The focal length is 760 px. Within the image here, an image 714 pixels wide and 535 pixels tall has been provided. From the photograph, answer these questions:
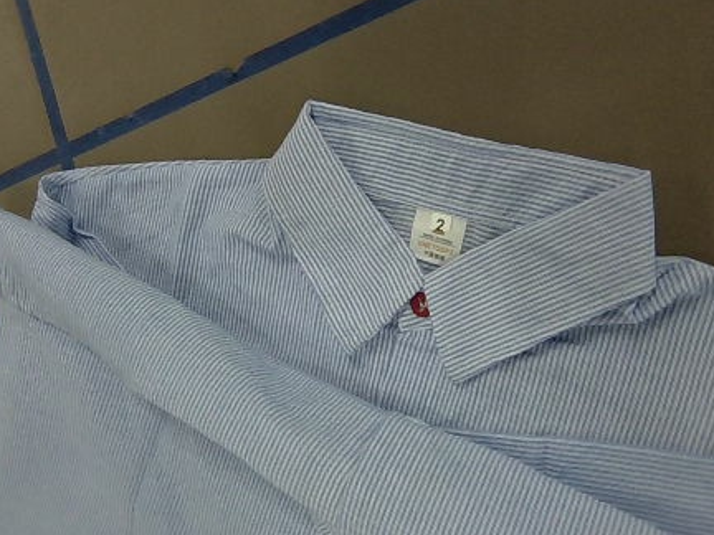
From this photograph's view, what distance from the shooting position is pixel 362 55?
1.205ft

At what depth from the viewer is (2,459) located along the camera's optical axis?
45.3cm

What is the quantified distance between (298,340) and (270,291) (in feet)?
0.095

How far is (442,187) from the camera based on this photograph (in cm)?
33.5

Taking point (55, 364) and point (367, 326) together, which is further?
point (55, 364)

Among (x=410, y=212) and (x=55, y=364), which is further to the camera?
(x=55, y=364)

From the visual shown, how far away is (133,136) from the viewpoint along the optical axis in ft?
1.402

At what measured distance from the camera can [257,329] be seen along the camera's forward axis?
1.235ft

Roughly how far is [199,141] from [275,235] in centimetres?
7.6

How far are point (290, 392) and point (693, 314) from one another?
0.171 metres

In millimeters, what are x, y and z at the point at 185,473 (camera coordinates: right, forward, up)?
(-90, 397, -109)

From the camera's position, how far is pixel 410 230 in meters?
0.342

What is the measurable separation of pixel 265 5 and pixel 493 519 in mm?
266

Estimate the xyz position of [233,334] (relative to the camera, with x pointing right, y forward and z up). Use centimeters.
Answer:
(-6.1, 37.5, -3.3)

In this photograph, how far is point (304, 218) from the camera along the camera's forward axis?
362mm

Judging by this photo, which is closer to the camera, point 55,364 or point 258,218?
point 258,218

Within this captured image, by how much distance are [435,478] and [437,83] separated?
175mm

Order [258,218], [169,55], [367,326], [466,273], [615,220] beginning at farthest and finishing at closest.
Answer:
[169,55] → [258,218] → [367,326] → [466,273] → [615,220]

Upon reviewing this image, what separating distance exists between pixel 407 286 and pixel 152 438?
0.562 ft

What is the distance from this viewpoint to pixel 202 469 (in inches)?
15.44

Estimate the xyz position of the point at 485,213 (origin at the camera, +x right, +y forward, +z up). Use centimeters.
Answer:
(5.5, 32.9, 2.3)

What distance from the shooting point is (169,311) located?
1.203ft

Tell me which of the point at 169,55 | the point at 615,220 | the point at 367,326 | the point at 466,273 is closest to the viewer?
the point at 615,220
